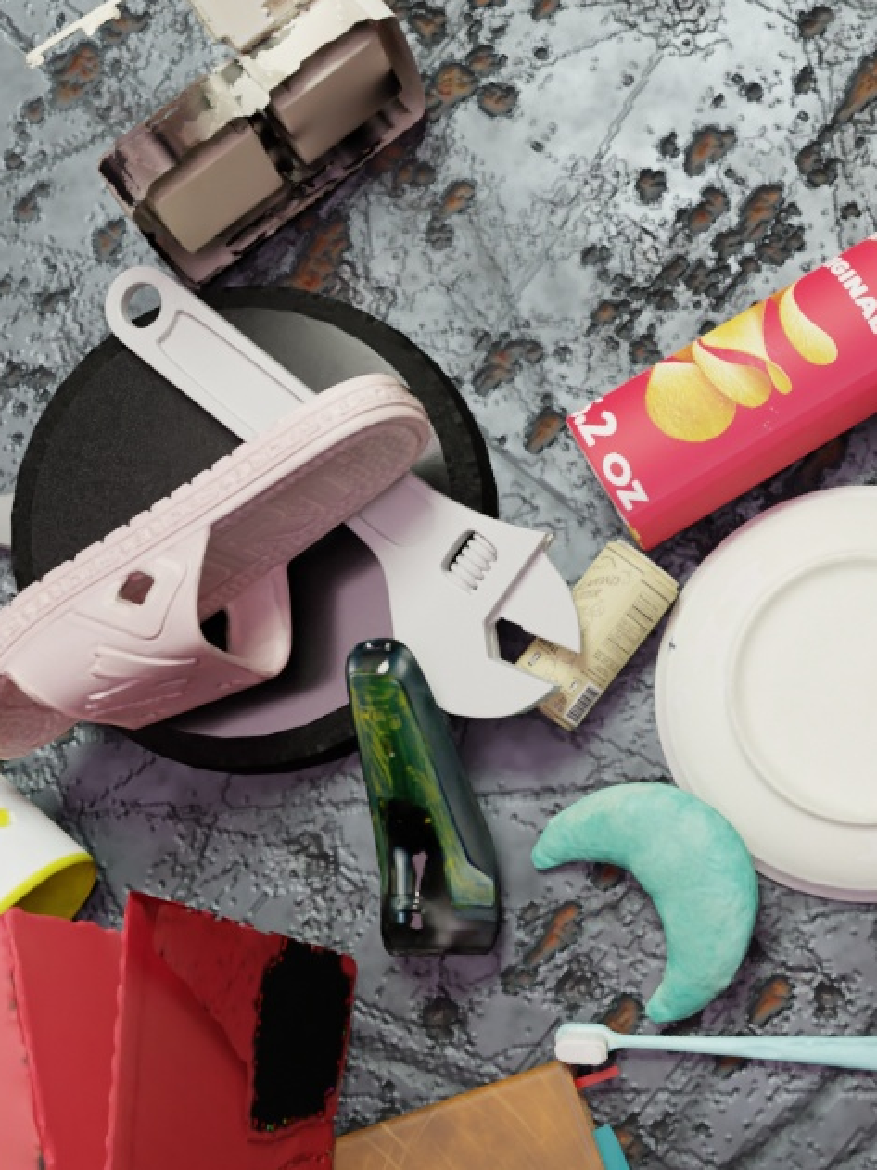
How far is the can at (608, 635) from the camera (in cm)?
74.4
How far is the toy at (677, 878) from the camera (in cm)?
73.2
